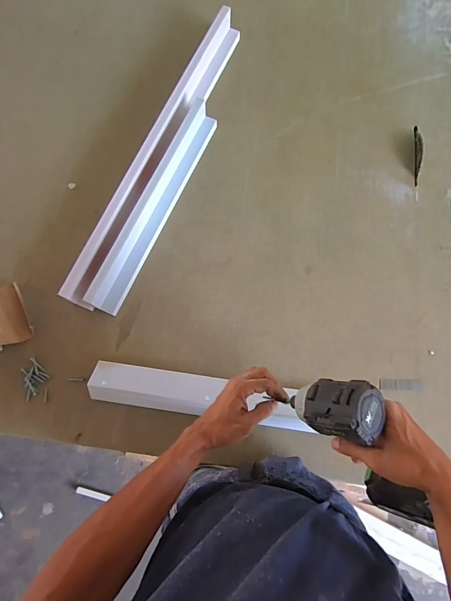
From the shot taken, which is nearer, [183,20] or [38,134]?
[38,134]

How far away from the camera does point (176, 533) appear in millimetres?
395

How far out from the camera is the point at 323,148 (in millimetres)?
742

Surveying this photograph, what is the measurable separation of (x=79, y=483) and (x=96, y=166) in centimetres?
117.7

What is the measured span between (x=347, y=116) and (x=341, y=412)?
2.262 ft

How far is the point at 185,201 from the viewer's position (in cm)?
71.7

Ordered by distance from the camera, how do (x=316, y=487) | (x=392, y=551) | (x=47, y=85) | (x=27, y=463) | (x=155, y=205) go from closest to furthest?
(x=316, y=487)
(x=155, y=205)
(x=47, y=85)
(x=392, y=551)
(x=27, y=463)

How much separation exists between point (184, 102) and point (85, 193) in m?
0.292

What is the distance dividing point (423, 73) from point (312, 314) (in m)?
0.651

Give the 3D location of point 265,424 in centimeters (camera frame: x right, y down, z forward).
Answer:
(7.4, 23.0, 61.0)

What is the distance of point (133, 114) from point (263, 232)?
1.331 feet

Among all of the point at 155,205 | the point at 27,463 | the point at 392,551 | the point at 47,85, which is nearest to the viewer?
the point at 155,205

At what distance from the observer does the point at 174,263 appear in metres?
0.682

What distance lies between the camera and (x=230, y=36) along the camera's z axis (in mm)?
778

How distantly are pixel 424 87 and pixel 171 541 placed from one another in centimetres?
102.3

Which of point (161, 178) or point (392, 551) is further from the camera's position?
point (392, 551)

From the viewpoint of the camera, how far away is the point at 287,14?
0.819 m

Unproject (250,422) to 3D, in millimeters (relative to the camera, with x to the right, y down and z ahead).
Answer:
(35, 168, 451)

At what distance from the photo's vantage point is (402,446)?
1.192 feet

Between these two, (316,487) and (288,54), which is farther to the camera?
(288,54)

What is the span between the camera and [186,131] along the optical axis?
688 millimetres

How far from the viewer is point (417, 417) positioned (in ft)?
2.024

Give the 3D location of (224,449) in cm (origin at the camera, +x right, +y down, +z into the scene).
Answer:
(-0.2, 27.2, 59.8)
